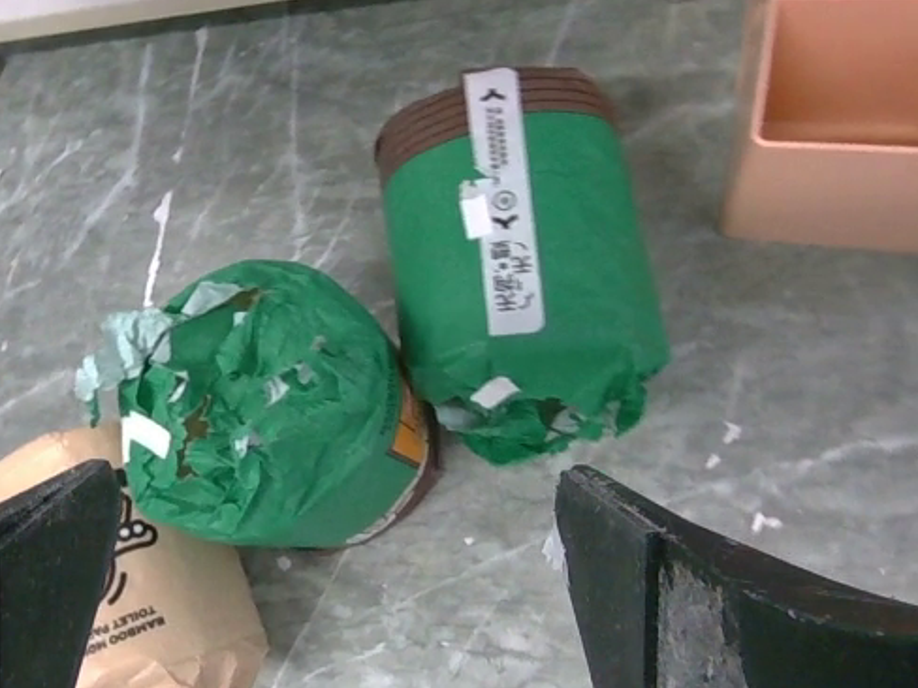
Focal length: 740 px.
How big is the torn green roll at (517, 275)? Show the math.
Physical span ≈ 16.2 cm
Edges: (471, 72), (558, 449)
Span in the image = √((558 − 471)² + (449 − 72)²) = 387 px
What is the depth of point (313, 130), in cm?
43.5
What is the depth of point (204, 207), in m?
0.446
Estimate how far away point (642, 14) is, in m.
0.389
